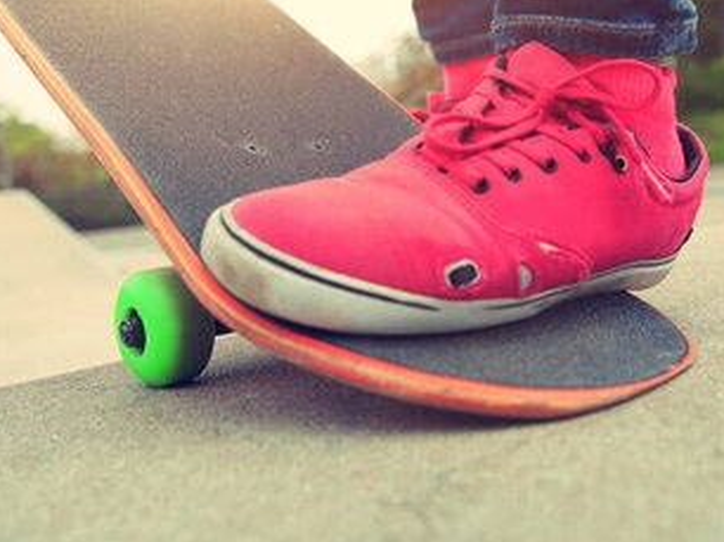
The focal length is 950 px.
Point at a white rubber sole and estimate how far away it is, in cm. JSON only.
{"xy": [367, 297], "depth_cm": 40.9}
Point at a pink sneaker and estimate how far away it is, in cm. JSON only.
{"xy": [481, 209], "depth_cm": 44.4}
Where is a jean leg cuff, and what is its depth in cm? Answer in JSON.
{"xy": [597, 36], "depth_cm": 48.4}
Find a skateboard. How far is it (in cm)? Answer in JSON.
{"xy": [197, 102], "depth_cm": 60.9}
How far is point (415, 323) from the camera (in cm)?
41.7
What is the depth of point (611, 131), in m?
0.48
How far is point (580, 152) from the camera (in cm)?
47.2
